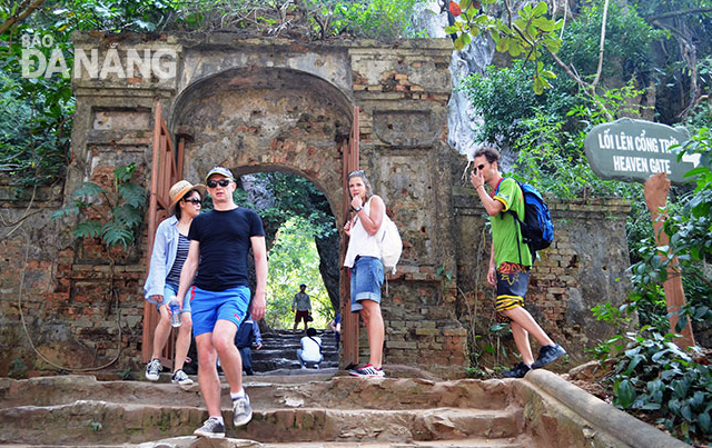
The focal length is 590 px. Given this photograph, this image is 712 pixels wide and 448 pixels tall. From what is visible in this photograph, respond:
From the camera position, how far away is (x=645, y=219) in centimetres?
1003

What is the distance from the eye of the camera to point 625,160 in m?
3.57

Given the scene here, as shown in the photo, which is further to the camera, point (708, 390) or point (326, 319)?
point (326, 319)

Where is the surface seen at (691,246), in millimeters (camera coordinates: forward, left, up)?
(2842, -1623, -108)

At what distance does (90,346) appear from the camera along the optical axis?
6.74 metres

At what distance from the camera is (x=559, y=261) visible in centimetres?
758

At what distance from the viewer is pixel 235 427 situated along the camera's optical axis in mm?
3785

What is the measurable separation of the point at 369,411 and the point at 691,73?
13.3m

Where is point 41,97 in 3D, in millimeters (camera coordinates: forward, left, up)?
(9139, 4883, 1971)

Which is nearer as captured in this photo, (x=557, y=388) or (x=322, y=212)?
(x=557, y=388)

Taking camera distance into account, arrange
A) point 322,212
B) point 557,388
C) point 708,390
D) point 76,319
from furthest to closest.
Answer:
point 322,212 → point 76,319 → point 557,388 → point 708,390

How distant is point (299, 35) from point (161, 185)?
9.29 feet

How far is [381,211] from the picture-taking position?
507 cm

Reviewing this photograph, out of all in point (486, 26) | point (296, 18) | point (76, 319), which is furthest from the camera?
point (296, 18)

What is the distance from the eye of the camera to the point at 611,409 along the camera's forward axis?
9.68 feet

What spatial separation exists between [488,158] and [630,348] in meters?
1.96

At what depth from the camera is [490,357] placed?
719 cm

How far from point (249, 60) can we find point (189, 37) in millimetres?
825

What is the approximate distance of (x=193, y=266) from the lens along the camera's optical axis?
408 cm

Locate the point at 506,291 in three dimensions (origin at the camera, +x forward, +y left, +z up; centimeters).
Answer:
(456, -117, -53)

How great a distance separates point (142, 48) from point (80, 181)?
189 cm

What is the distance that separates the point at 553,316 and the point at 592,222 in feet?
4.51
